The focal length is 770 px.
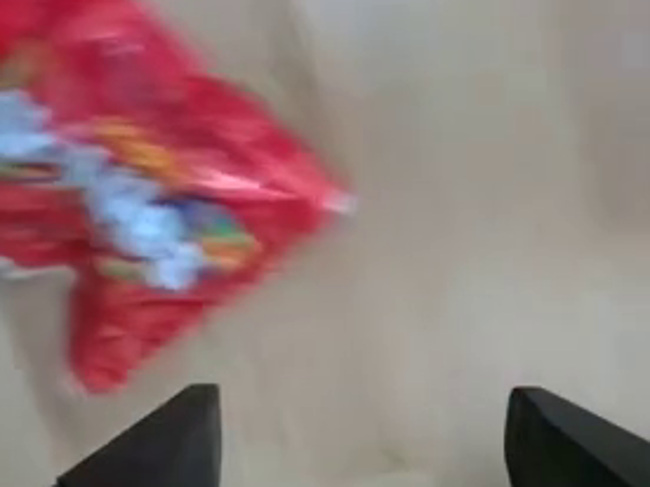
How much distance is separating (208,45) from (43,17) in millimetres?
32

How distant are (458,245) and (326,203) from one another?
2.9 cm

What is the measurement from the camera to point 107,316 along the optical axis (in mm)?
155

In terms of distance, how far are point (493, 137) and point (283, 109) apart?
0.04 meters

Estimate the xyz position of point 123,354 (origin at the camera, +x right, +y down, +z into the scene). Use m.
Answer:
(-0.042, 0.023, 0.158)

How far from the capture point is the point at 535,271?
159 millimetres

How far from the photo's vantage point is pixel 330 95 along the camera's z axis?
0.15m

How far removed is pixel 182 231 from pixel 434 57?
5.9cm

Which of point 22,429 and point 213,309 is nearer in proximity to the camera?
point 213,309

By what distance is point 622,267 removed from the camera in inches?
6.16

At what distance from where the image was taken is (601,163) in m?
0.15

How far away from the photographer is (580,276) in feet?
0.52

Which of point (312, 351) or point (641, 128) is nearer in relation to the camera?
point (641, 128)

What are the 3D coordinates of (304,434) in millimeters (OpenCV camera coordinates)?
(-5, 44, 175)

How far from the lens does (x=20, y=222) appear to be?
6.20 inches

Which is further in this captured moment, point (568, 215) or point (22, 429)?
point (22, 429)

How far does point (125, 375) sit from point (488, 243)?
0.08 metres

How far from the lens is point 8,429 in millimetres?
185

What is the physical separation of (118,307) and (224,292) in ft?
0.07

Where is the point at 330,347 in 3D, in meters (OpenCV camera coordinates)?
(0.001, 0.023, 0.169)

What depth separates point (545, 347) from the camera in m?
0.16
